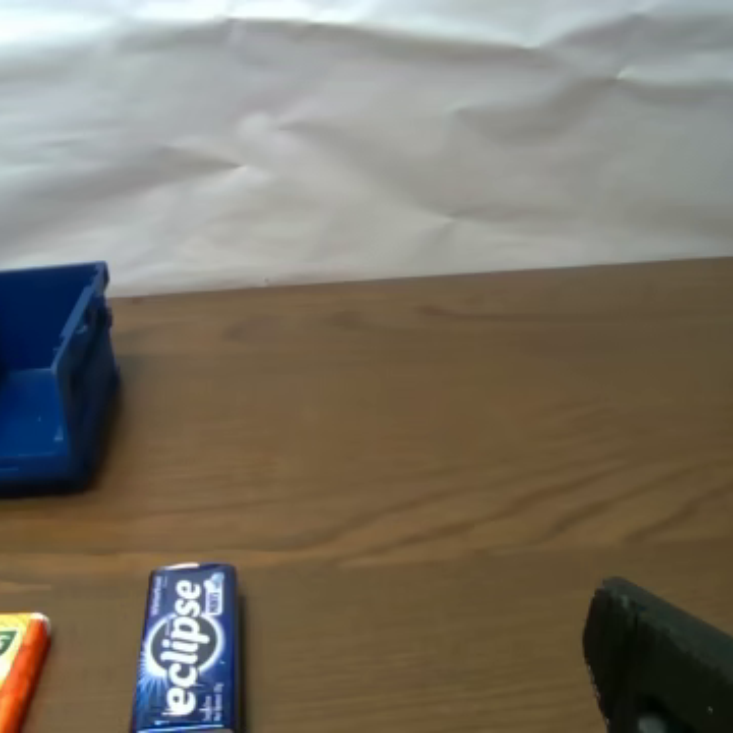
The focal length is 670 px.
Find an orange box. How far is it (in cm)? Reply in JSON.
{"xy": [5, 640], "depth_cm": 27.8}
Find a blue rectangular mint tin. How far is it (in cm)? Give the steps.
Location: (186, 691)
Opposite edges: (141, 648), (239, 648)
Apparent span = 239 - 141 = 98 px
True span ≈ 3.9 cm
Depth = focal length * true span / apparent span = 670 * 3.9 / 98 = 26.7 cm
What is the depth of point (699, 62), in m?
0.546
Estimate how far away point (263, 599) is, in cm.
31.1
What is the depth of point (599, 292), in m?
0.585
